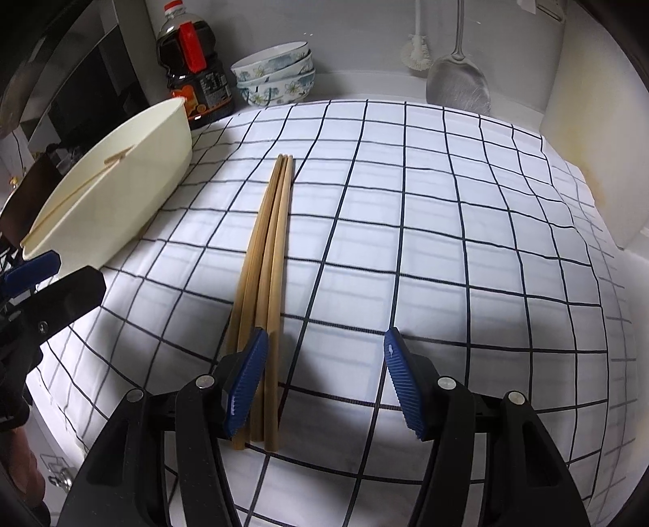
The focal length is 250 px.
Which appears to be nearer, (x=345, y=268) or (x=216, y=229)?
(x=345, y=268)

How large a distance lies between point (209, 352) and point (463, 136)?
1.038 ft

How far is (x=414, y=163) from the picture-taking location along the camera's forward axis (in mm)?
206

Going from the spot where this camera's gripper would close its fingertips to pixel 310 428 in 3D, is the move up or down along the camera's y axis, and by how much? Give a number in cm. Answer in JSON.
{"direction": "down", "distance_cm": 3.9}

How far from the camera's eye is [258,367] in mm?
99

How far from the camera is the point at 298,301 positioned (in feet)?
0.479

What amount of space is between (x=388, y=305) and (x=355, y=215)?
0.073m

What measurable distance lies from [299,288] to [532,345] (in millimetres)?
154

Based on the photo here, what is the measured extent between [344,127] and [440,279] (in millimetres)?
202

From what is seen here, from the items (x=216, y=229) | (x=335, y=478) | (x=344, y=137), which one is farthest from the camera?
(x=344, y=137)

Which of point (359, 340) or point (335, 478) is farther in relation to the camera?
point (359, 340)

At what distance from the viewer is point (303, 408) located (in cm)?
11.3

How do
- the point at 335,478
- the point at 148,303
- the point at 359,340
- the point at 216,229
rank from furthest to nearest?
the point at 216,229 > the point at 148,303 > the point at 359,340 > the point at 335,478

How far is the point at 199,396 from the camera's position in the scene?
65 millimetres

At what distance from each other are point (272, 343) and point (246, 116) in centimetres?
30.7

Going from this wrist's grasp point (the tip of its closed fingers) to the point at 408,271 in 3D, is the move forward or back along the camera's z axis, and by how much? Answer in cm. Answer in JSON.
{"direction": "forward", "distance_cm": 2.0}

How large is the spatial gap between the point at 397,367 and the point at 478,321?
69 millimetres

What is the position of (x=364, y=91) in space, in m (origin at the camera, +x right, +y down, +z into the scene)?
(0.064, -0.307, 0.327)

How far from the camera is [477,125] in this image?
0.714 ft

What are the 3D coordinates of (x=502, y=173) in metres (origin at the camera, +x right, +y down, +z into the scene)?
(0.182, -0.106, 0.194)

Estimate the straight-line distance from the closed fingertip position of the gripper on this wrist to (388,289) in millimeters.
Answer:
48

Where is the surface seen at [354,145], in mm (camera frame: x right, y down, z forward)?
(29, -134, 230)

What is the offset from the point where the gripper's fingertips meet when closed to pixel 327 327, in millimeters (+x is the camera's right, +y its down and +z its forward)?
(0, -8, 7)

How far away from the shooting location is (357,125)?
24.2cm

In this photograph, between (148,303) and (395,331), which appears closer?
(395,331)

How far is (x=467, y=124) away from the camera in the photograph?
221mm

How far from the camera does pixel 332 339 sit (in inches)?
5.20
